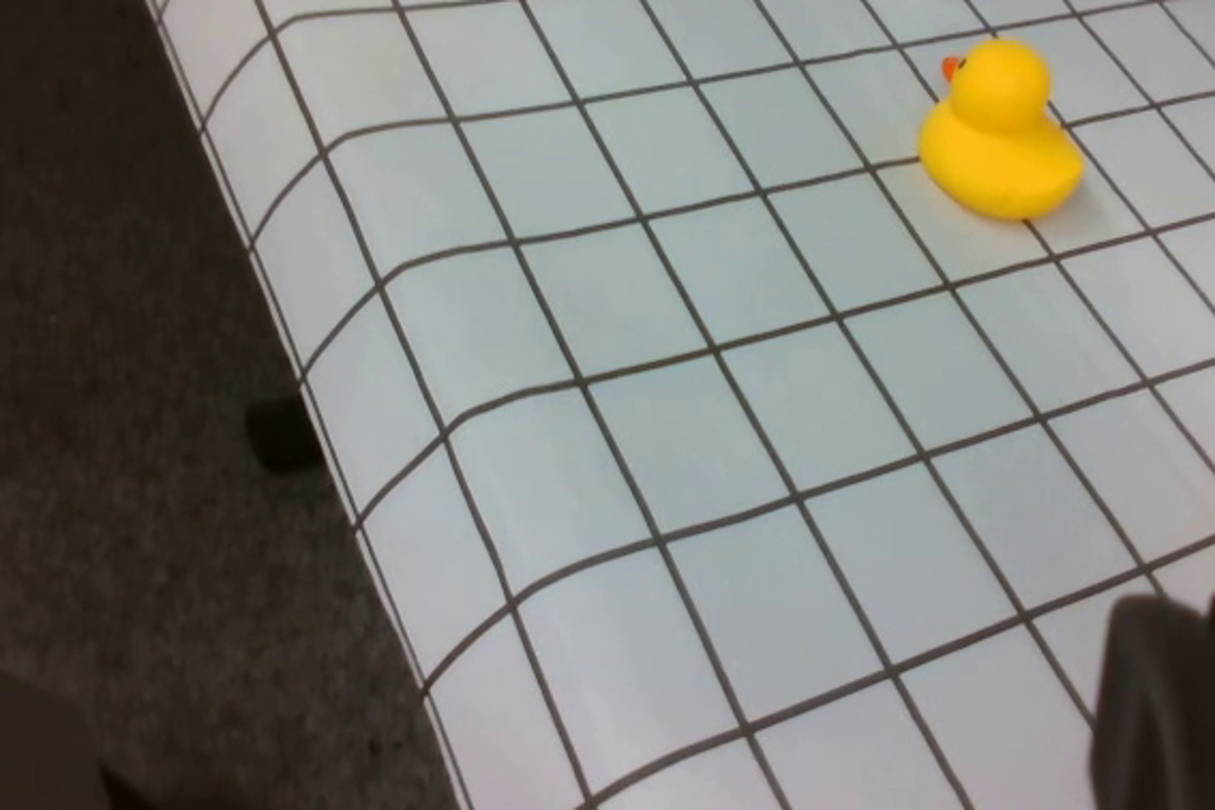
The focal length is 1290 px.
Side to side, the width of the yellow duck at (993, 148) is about 3.9 centimetres.
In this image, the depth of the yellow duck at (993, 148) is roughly 39.2 centimetres.
